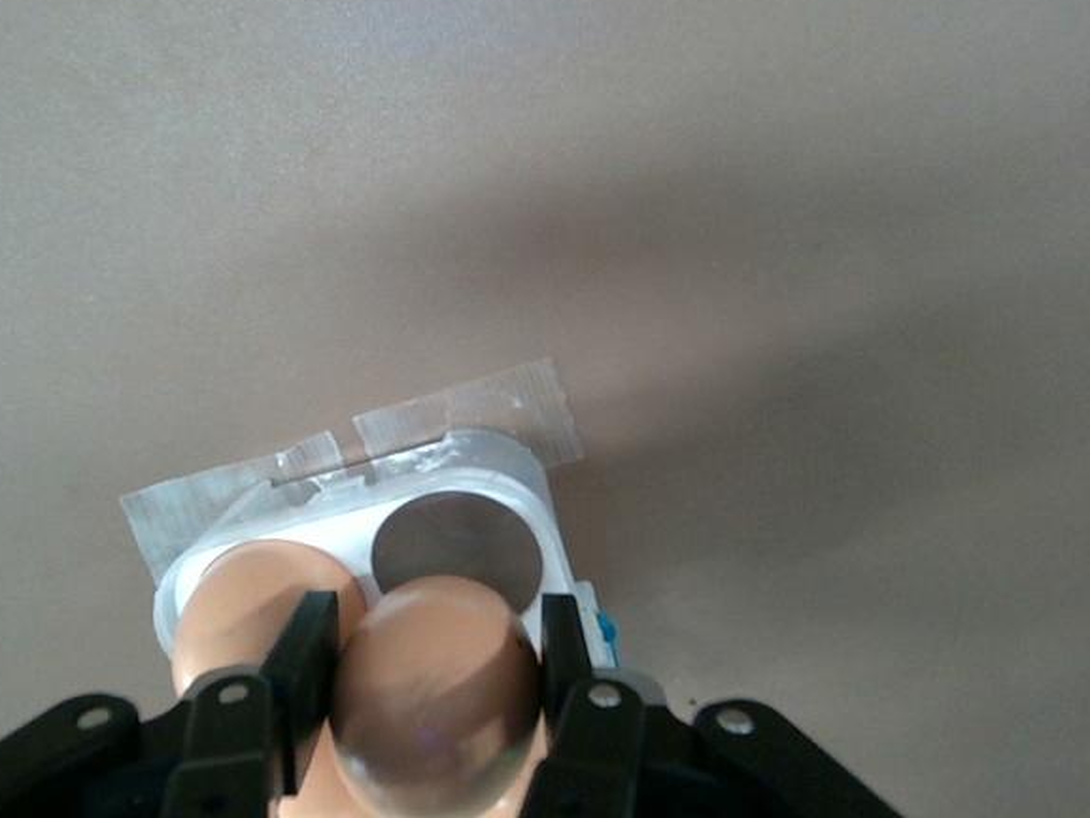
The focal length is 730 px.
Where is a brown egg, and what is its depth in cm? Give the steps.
Pixel: (240, 609)
Edge pixels: (178, 629), (350, 573)
Span in the image = sqrt((350 - 178)^2 + (629 - 573)^2) = 181 px
Physical span: about 4.0 cm
Depth = focal length * physical span / span in the image = 730 * 4.0 / 181 = 16.1 cm
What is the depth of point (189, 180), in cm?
18.4
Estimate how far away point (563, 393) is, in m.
0.196
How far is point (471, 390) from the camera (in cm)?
19.7
